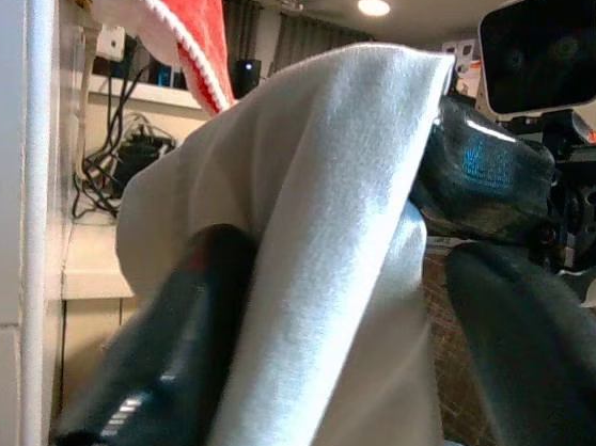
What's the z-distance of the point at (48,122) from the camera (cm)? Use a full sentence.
The camera sees the point at (48,122) at a depth of 25.1 cm.
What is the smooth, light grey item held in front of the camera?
A piece of fabric
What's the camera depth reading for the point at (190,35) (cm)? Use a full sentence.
Relative to the camera, the point at (190,35) sits at a depth of 35.3 cm.
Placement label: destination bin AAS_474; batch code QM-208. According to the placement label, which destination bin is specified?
Bin AAS_474
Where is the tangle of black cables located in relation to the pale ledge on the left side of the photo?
The tangle of black cables is on the pale ledge.
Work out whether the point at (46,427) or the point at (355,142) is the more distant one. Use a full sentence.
Of the point at (46,427) and the point at (355,142), the more remote from the camera is the point at (46,427).
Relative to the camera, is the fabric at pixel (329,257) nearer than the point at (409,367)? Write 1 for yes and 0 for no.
1
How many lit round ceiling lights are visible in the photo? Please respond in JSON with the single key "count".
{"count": 1}
